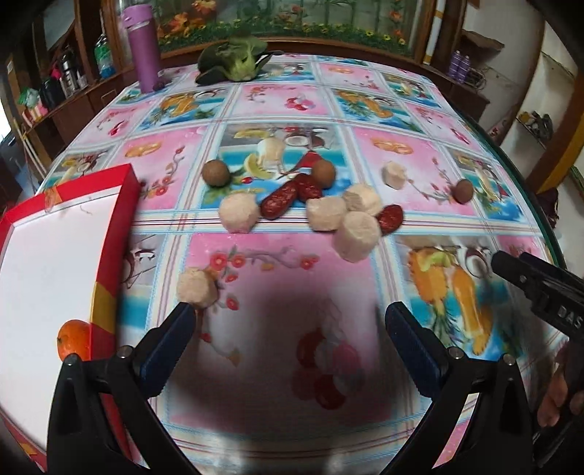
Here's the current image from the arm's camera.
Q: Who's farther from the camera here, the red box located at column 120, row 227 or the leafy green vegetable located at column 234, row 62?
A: The leafy green vegetable.
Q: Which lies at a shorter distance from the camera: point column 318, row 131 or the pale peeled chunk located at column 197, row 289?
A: The pale peeled chunk located at column 197, row 289.
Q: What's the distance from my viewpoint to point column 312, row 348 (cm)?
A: 11.2 cm.
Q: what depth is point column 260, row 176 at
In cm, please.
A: 18.2 cm.
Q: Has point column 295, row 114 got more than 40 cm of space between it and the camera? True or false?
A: False.
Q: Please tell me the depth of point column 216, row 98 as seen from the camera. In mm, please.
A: 275 mm.
